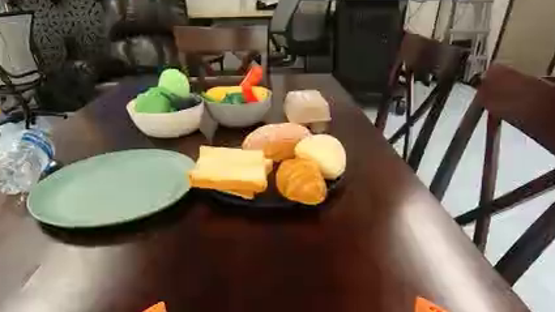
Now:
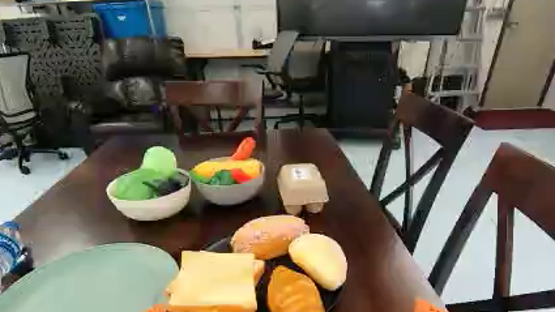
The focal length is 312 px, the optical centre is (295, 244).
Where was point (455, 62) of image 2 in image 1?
[464, 24]
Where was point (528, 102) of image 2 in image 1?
[537, 70]
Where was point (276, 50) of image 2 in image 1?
[280, 9]
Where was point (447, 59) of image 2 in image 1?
[456, 21]
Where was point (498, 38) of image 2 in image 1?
[509, 1]
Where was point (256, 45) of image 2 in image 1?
[260, 5]
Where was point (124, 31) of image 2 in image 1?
out of view
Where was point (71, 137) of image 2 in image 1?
[75, 100]
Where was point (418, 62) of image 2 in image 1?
[426, 23]
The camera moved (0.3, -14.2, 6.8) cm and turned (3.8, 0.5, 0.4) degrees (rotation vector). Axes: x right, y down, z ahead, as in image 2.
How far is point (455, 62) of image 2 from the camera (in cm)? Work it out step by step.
In image 1: (464, 24)
Lens distortion: small
Without the rotation = (464, 24) rotated by (-3.8, -0.5, -0.4) degrees = (452, 53)
Shift in y = 53 − 62 = -9 px, too small to triangulate
Depth by eye ≈ 403.8 cm
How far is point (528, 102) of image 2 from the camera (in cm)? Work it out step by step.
In image 1: (537, 70)
Lens distortion: small
Without the rotation = (537, 70) rotated by (-3.8, -0.5, -0.4) degrees = (524, 96)
Shift in y = 96 − 102 = -6 px, too small to triangulate
Depth by eye ≈ 448.6 cm
